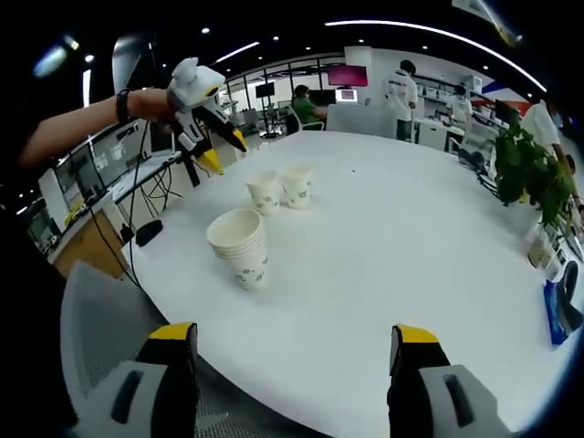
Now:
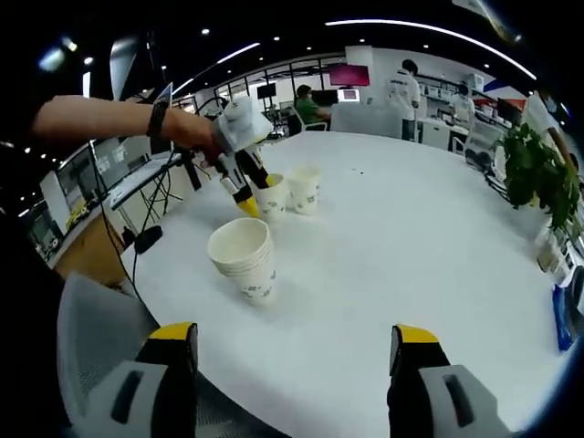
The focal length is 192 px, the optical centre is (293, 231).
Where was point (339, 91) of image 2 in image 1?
[337, 91]
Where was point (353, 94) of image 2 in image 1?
[351, 94]
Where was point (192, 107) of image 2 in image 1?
hidden
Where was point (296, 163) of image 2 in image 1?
[291, 162]
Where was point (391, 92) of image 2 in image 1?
[389, 93]
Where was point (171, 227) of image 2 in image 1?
[170, 221]
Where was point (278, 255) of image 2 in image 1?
[272, 246]
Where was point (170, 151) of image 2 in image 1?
[171, 149]
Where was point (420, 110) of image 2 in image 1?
[417, 111]
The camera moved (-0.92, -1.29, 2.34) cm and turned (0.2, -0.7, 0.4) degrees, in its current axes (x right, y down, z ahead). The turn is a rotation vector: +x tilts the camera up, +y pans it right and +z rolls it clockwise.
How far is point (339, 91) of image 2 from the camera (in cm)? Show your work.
In image 1: (337, 91)
Lens distortion: too large to triangulate
Estimated depth ≈ 229.0 cm
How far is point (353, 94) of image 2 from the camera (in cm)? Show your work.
In image 1: (351, 94)
Lens distortion: too large to triangulate
Estimated depth ≈ 227.0 cm
